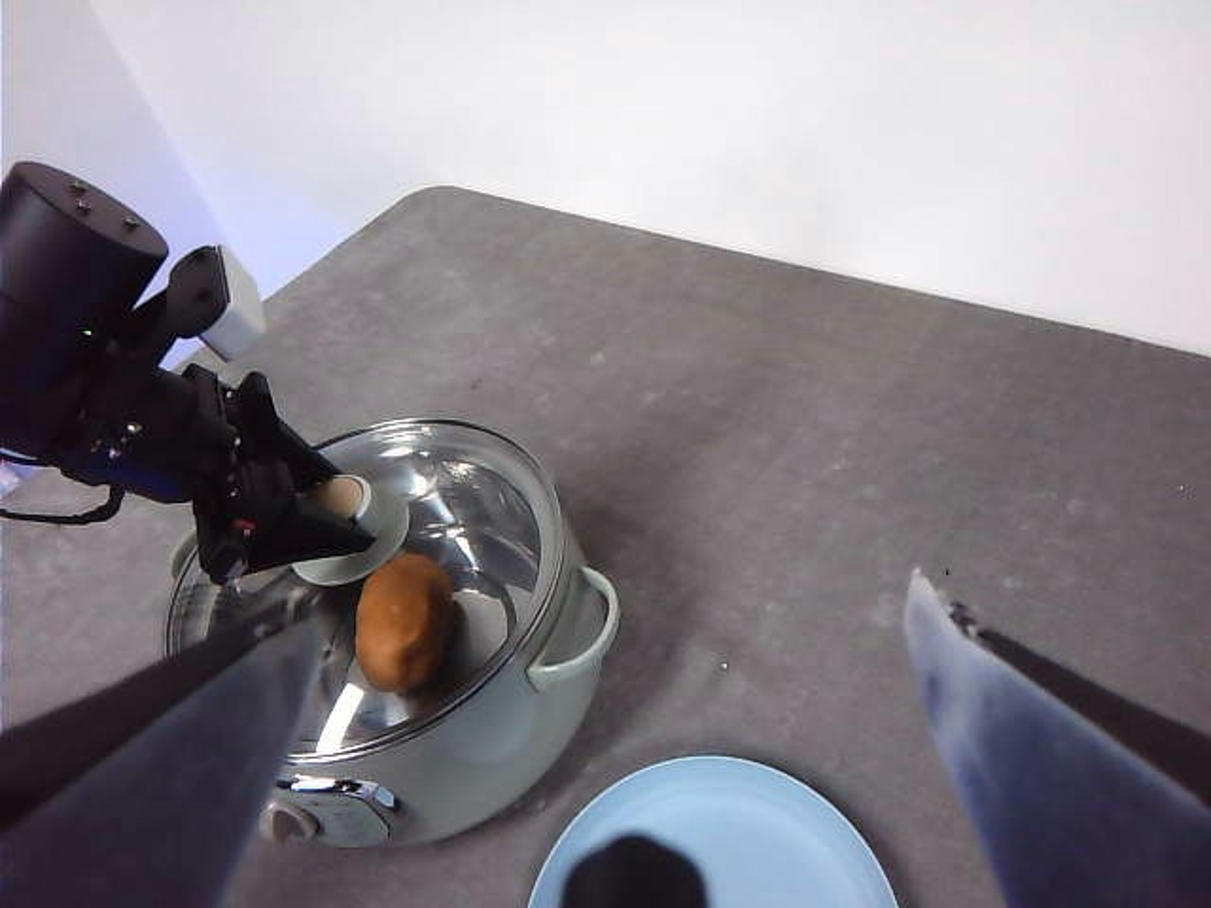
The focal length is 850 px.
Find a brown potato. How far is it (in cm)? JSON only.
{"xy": [402, 621], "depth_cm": 50.7}
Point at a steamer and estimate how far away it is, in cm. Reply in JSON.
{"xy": [475, 748], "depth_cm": 46.0}
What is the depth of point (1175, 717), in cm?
50.2
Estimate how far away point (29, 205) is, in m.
0.317
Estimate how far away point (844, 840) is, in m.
0.471
